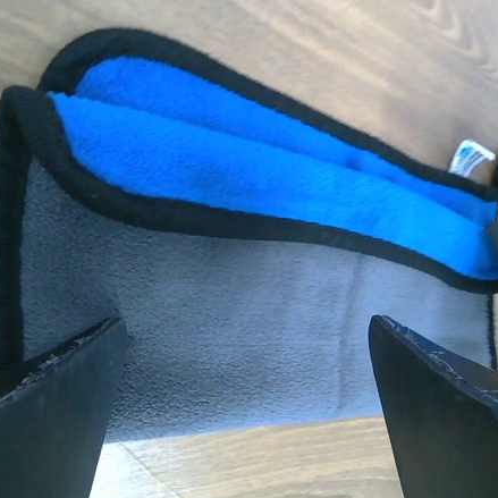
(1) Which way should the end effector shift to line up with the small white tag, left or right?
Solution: Right.
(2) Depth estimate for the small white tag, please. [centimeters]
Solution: Roughly 26.4 centimetres.
